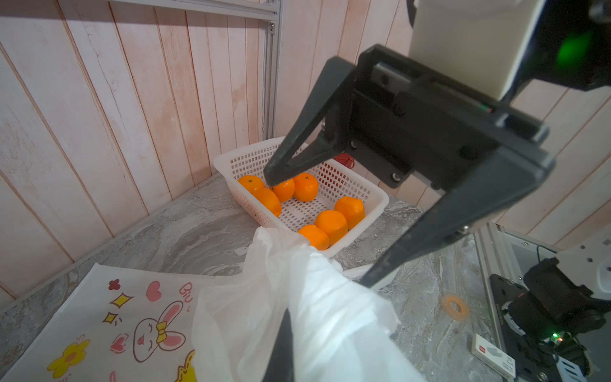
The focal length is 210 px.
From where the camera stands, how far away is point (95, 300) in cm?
33.4

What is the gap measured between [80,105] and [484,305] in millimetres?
803

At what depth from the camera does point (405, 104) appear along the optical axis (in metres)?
0.114

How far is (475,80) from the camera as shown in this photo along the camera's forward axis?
10.2cm

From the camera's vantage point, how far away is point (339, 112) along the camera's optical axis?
135 millimetres

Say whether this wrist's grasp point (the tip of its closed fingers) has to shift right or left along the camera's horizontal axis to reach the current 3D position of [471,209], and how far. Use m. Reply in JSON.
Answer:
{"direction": "right", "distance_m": 0.072}

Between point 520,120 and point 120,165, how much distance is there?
55.0cm

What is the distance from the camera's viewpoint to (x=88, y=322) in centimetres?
31.1

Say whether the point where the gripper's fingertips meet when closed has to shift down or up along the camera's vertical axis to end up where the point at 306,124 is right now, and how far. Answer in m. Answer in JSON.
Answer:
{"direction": "up", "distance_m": 0.088}

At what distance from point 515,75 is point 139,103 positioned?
0.526 m

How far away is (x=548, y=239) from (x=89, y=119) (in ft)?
3.579

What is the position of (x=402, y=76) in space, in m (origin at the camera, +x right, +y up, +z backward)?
(0.055, 0.060, -0.115)

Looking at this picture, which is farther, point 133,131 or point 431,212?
point 133,131

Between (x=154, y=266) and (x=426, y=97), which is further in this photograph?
(x=154, y=266)

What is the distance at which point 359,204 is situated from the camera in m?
0.489

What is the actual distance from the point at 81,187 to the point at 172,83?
0.248 metres

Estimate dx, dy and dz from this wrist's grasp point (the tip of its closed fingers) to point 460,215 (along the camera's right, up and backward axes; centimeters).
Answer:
(6.8, 4.3, 0.4)

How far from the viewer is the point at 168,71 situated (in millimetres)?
438

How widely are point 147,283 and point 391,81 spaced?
445mm

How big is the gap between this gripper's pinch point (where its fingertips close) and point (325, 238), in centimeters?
33.7

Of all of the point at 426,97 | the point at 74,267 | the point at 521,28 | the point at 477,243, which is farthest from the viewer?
the point at 477,243

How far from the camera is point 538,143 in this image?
0.302 feet

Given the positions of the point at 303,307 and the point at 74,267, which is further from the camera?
the point at 74,267

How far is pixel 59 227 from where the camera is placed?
0.362 metres

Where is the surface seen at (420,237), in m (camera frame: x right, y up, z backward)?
(0.054, -0.018, -0.096)

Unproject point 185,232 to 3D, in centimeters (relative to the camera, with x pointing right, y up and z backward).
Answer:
(-24.4, -7.5, -45.7)

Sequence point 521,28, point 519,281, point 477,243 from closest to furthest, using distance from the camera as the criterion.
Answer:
1. point 521,28
2. point 519,281
3. point 477,243
